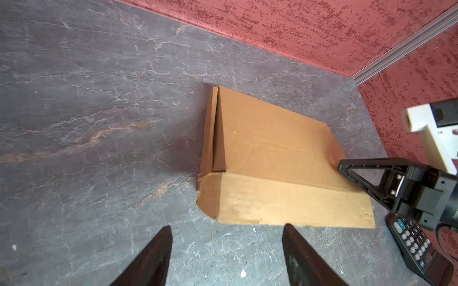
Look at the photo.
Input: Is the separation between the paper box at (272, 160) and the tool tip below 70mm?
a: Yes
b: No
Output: b: No
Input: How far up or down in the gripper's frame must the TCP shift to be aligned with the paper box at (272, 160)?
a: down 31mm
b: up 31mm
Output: a: down 31mm
